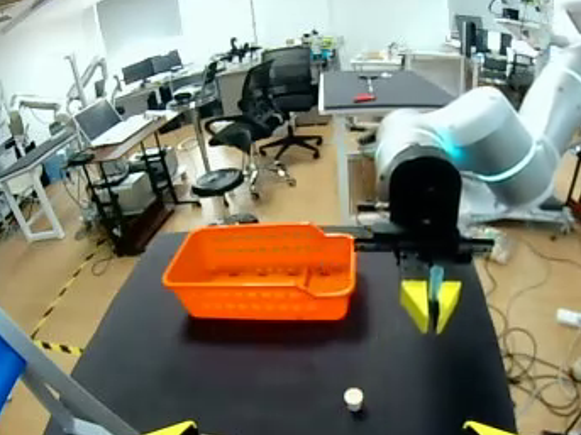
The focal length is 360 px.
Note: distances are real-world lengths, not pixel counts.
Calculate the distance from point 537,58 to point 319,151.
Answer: about 6.5 feet
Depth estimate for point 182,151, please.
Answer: about 12.6 feet
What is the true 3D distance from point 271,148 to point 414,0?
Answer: about 9.8 feet
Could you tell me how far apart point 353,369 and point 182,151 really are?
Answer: about 12.3 feet
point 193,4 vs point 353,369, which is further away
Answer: point 193,4
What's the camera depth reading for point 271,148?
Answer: about 11.0 feet
